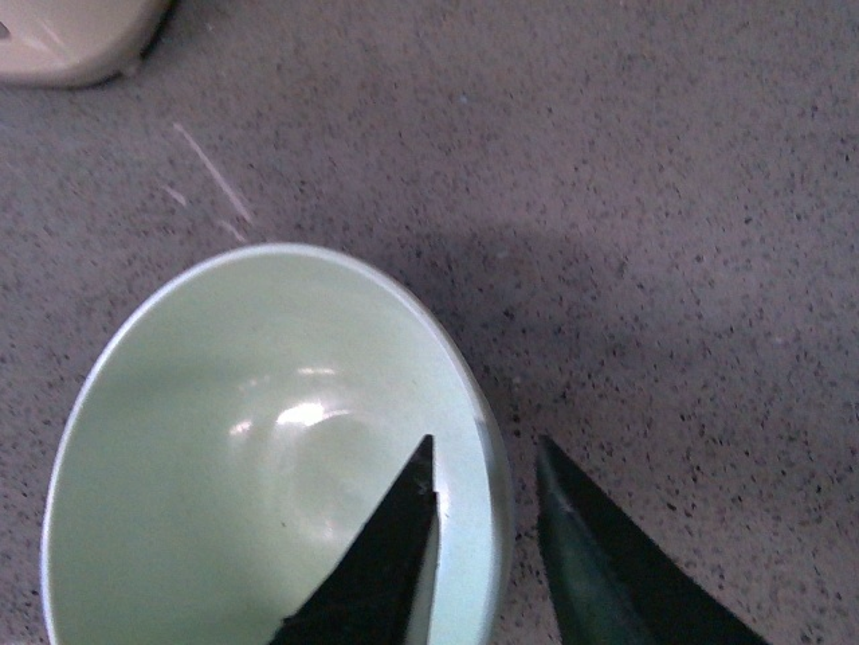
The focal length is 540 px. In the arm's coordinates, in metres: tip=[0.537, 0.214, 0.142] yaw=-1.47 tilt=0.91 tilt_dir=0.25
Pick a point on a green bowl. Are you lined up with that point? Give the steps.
Green bowl: at (255, 409)
Spot straight below the gripper: (498, 489)
Offset right in the picture ≈ -0.087 m
Offset up in the picture ≈ 0.027 m
Picture right, in the arm's axes = (cos(yaw), sin(yaw)) = (cos(-1.47), sin(-1.47)) = (0.101, -0.995)
Picture up, in the arm's axes = (-sin(yaw), cos(yaw)) = (0.995, 0.101)
Move = offset right × picture right + offset up × picture up = -0.087 × (0.101, -0.995) + 0.027 × (0.995, 0.101) = (0.018, 0.089) m
Target = tip + move = (0.537, 0.214) + (0.018, 0.089) = (0.555, 0.303) m
Distance to move = √(0.018² + 0.089²) = 0.091 m
Lined up (within 0.02 m)? 0.091 ≥ 0.02, so no
